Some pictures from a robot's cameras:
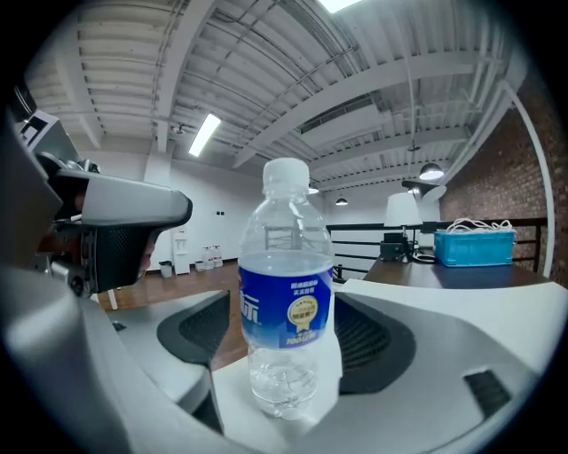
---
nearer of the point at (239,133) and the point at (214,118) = the point at (214,118)
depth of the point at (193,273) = 2.32 meters
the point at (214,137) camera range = 2.30 meters
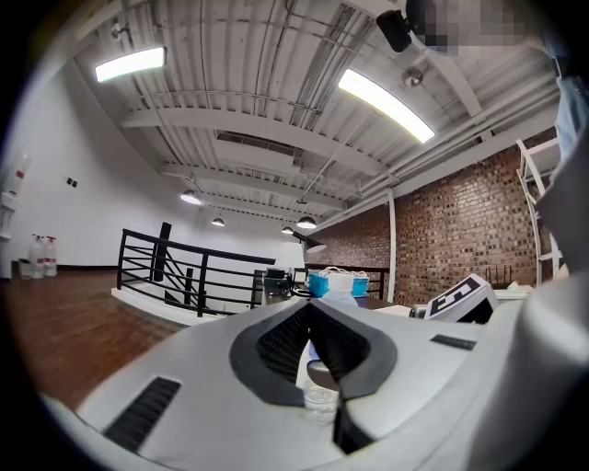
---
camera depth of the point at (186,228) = 4.20 meters
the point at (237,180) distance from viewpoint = 3.12 meters
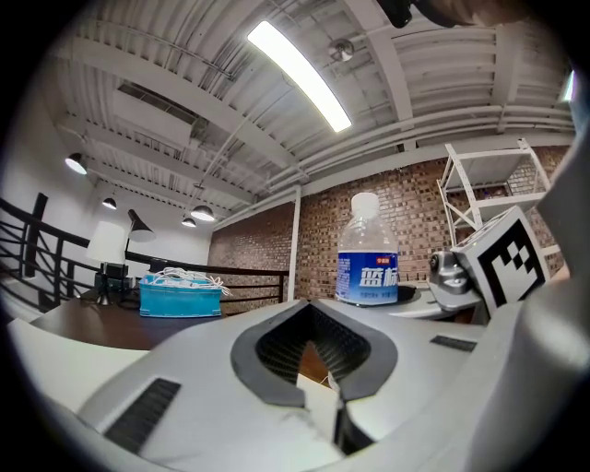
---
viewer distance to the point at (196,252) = 4.18 meters
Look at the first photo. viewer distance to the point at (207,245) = 2.88 meters
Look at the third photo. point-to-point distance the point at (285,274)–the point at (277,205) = 1.51 meters
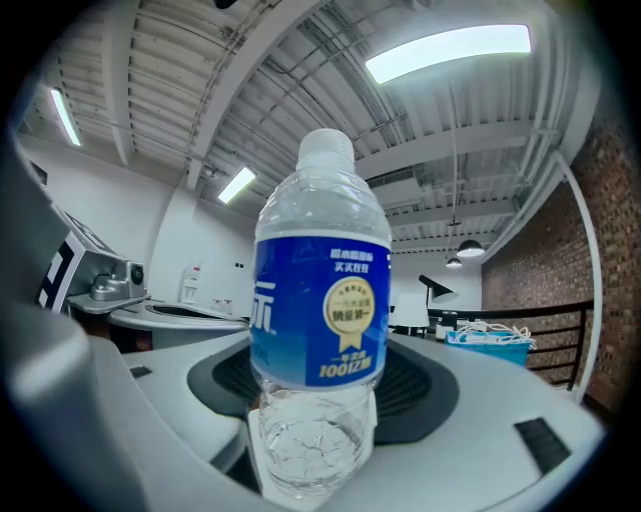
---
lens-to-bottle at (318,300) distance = 0.05 meters
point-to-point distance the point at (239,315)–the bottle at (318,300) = 3.78 meters
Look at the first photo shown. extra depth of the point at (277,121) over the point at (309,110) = 0.39 meters
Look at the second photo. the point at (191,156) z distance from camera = 2.45 meters
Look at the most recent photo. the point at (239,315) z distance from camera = 3.07 meters
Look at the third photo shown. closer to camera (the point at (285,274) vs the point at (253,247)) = the point at (285,274)
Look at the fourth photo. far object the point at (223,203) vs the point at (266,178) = the point at (223,203)
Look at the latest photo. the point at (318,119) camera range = 1.37 meters
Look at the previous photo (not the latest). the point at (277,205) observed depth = 2.89 meters
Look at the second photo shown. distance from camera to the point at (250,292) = 4.59 meters
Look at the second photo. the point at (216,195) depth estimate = 4.37 meters
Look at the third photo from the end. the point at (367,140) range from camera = 1.81 meters
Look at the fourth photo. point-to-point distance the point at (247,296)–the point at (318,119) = 3.55 meters
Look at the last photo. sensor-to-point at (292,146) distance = 1.78 meters
